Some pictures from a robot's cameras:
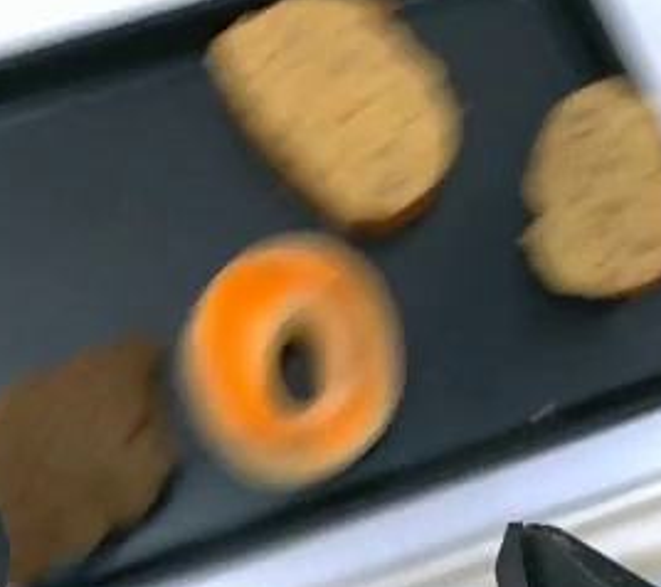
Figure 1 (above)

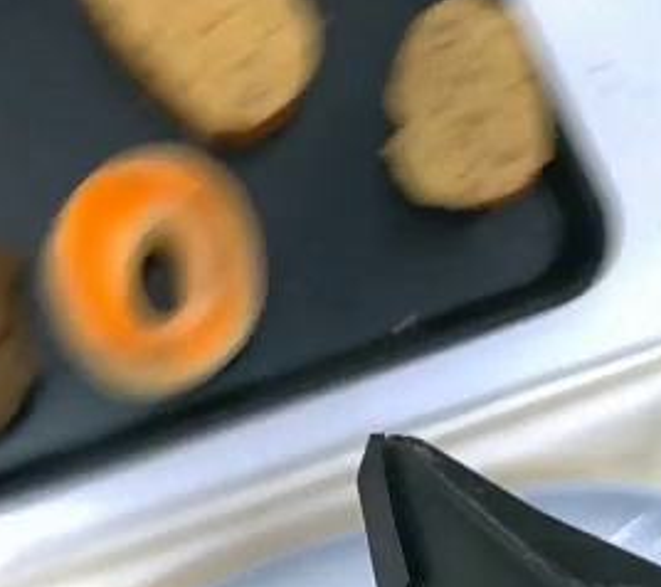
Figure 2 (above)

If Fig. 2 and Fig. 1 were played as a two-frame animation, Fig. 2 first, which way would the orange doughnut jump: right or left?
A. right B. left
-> A
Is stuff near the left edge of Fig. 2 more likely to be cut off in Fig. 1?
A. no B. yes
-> A
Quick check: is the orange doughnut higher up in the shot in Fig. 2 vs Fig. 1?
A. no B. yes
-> B
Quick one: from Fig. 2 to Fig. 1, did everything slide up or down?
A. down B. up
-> A
